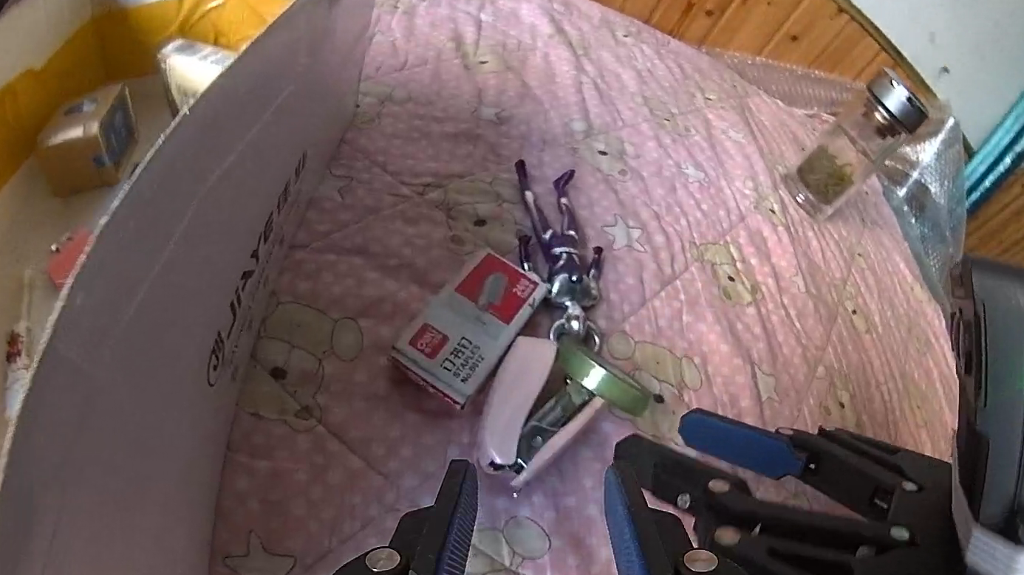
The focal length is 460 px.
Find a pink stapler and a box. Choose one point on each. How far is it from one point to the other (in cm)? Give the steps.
Pink stapler: at (548, 387), depth: about 18.4 cm
Box: at (466, 328), depth: about 18.6 cm
Gap in the image plane: about 4.1 cm
Depth gap = 18.6 - 18.4 = 0.2 cm
Distance = sqrt(gap in the image plane^2 + depth gap^2) = sqrt(4.1^2 + 0.2^2) = 4.1 cm
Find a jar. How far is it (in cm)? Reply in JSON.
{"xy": [881, 114], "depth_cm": 29.9}
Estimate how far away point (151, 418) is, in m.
0.075
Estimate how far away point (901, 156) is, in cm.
59.3
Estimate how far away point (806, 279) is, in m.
0.335
